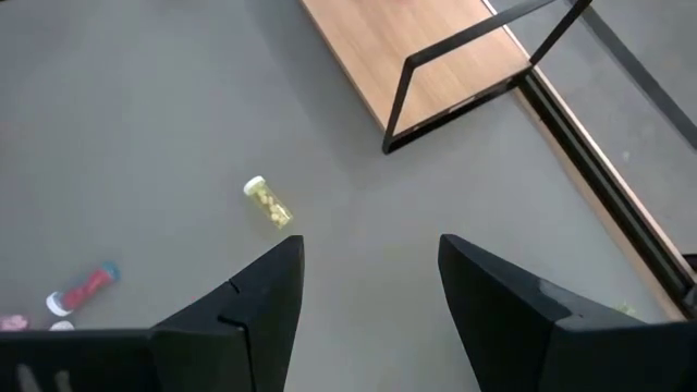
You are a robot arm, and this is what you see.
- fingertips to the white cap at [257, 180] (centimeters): 31.4
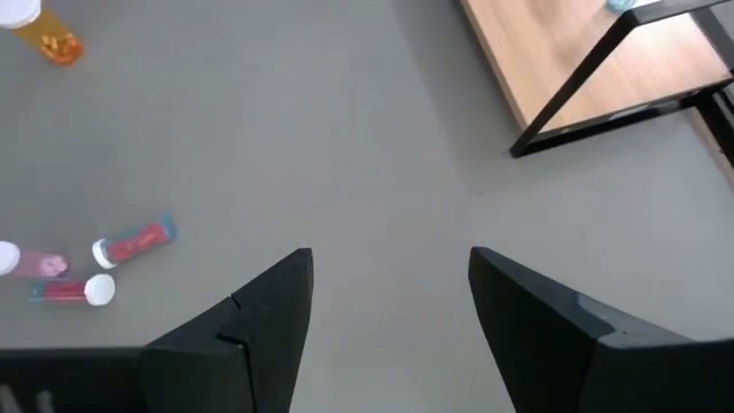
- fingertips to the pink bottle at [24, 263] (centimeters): 35.0
